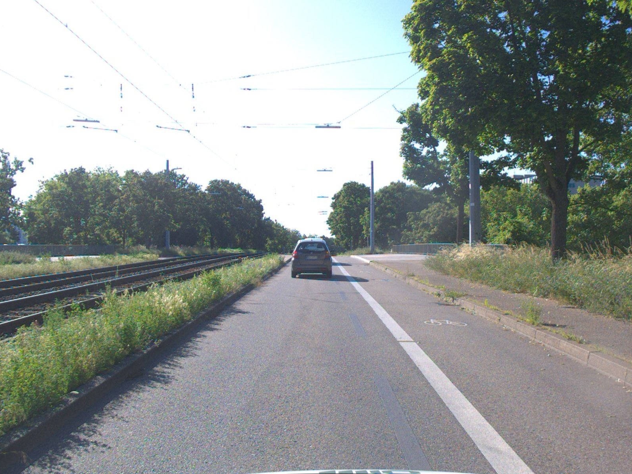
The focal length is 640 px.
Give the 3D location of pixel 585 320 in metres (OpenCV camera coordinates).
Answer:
(4.61, 1.36, 10.80)

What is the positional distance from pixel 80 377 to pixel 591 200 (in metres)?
22.4

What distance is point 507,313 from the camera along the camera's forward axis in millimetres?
12088

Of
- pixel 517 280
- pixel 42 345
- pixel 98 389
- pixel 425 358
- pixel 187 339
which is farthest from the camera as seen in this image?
pixel 517 280

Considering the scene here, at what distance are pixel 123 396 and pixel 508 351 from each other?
5.28 metres

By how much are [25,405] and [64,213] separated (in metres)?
72.5

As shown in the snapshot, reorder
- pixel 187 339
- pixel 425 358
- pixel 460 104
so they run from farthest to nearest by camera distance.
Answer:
pixel 460 104
pixel 187 339
pixel 425 358

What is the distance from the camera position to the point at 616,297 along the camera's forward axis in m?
11.3

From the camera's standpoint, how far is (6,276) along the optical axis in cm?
2067

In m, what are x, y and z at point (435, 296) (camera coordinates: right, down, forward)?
(3.35, 1.60, 17.89)

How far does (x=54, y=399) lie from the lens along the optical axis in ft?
17.5

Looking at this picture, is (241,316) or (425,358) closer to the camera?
(425,358)

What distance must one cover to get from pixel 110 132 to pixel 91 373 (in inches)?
906

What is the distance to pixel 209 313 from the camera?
39.4ft

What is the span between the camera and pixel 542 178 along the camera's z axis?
17.2 metres

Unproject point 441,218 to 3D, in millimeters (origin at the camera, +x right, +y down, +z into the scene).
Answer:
(13447, -1930, 68017)

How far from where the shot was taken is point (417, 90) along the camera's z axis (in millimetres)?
17915

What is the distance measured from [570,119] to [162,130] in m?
17.3

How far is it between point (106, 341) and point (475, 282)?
1566cm

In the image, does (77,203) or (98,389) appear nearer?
(98,389)

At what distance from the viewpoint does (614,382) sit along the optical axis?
7.12 meters

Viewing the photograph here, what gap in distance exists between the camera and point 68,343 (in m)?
6.78
